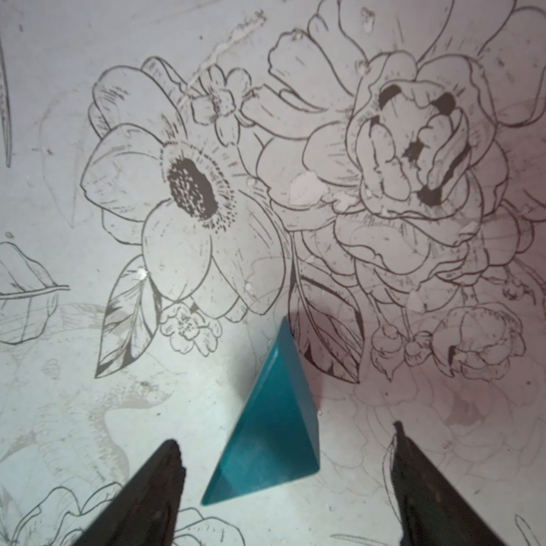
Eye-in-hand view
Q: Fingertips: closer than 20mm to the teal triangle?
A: Yes.
